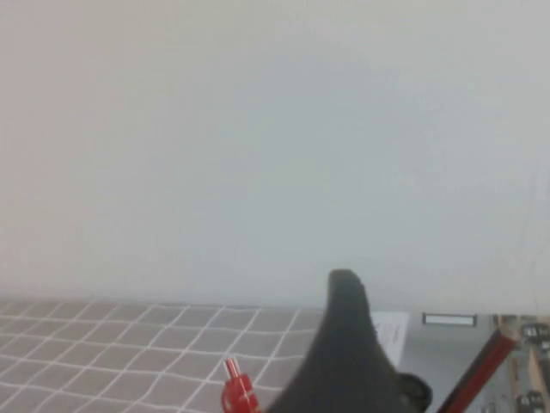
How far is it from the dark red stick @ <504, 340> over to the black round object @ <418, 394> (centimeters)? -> approx. 4.6 cm
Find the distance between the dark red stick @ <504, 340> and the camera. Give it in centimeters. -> approx. 16.7 cm
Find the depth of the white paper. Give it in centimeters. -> approx. 43.5 cm
